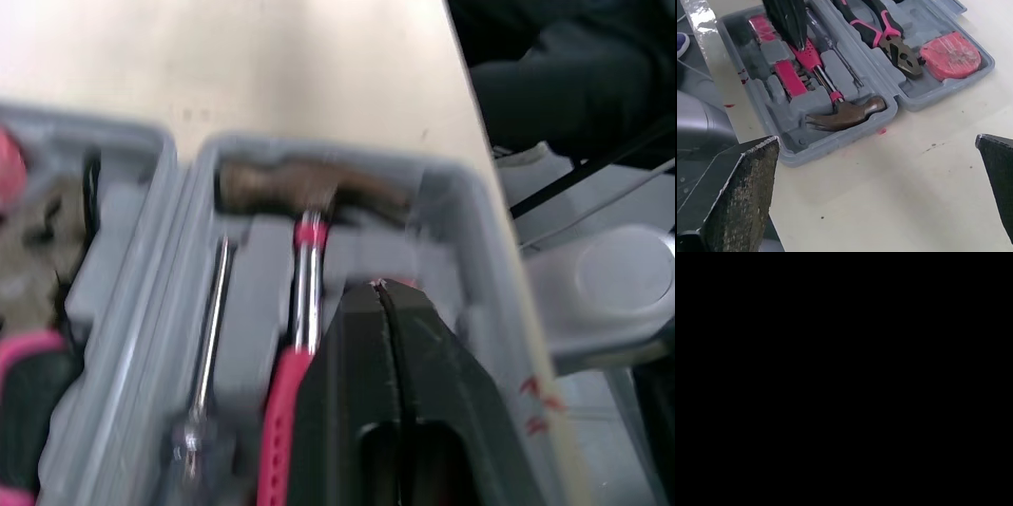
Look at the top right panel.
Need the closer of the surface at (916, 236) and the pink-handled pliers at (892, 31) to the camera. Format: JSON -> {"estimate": "surface at (916, 236)"}
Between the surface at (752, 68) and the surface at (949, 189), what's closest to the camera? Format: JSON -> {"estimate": "surface at (949, 189)"}
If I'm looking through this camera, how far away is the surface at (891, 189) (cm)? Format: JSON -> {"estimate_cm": 24.1}
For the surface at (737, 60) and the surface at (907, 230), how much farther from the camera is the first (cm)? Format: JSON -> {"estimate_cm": 6.1}
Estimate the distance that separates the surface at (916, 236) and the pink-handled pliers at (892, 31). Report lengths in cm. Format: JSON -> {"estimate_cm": 21.2}
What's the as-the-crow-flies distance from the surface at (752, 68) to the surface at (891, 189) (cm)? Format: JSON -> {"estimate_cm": 17.9}
